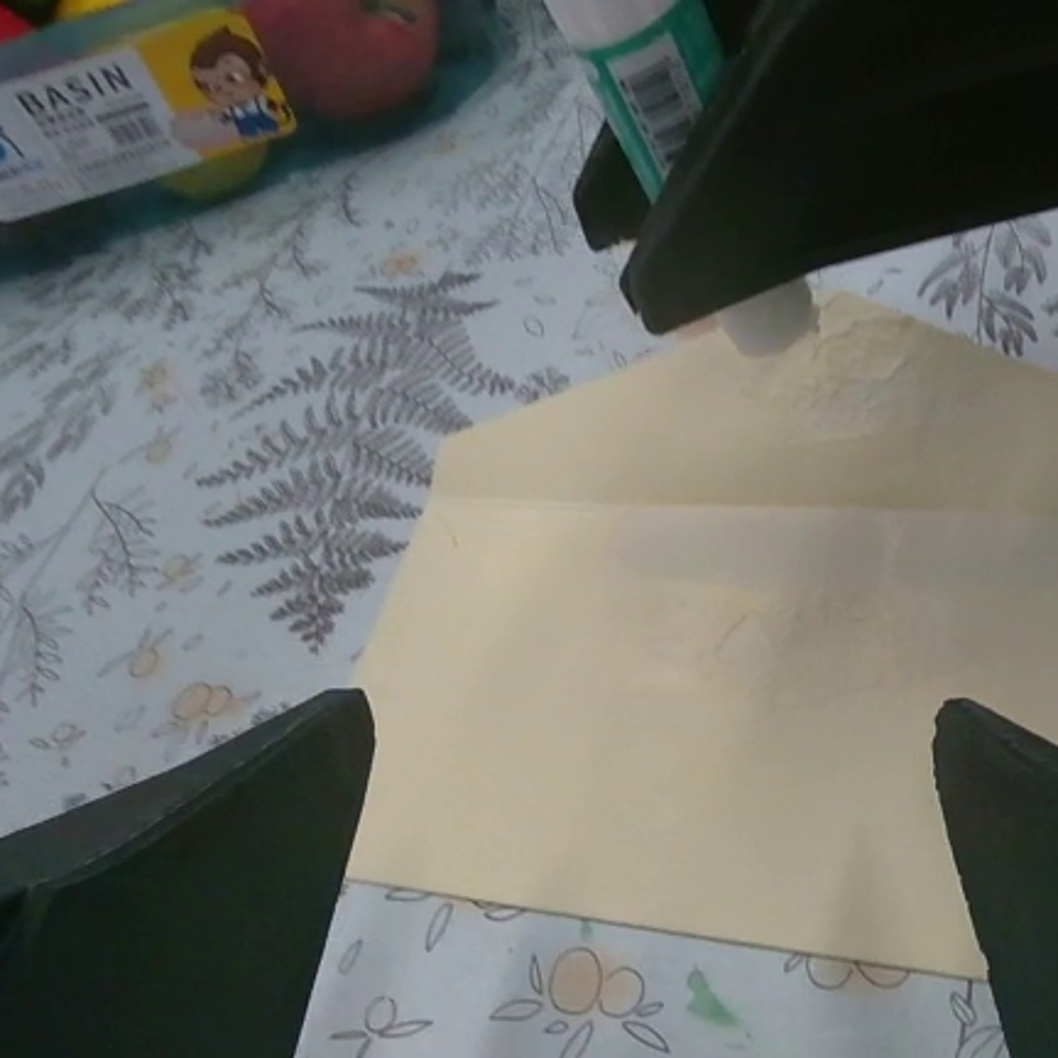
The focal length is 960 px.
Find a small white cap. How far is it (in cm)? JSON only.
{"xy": [780, 317], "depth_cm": 17.0}
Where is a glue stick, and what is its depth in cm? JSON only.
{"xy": [647, 50], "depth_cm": 13.2}
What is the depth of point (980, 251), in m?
0.30
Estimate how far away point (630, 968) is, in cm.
19.3
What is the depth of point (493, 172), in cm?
37.8
